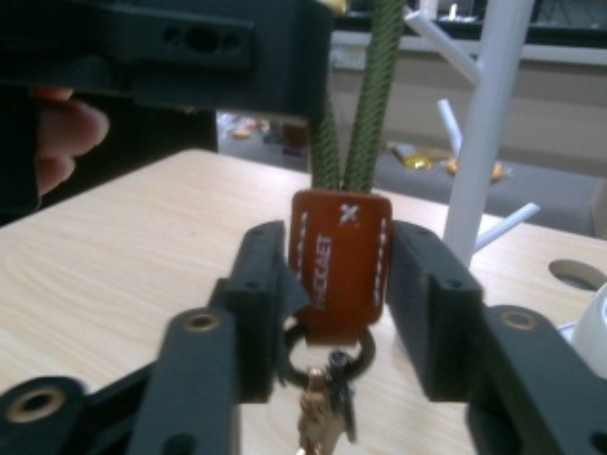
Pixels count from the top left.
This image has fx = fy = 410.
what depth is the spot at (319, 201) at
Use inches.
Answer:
approximately 3.1 inches
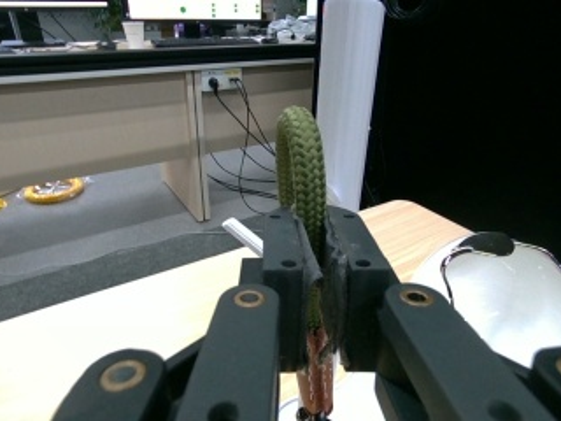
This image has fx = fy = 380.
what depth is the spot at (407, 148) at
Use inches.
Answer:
approximately 47.6 inches
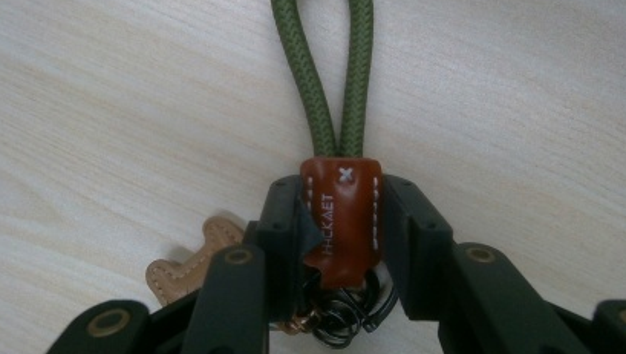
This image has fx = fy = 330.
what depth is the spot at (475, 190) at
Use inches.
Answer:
approximately 4.3 inches
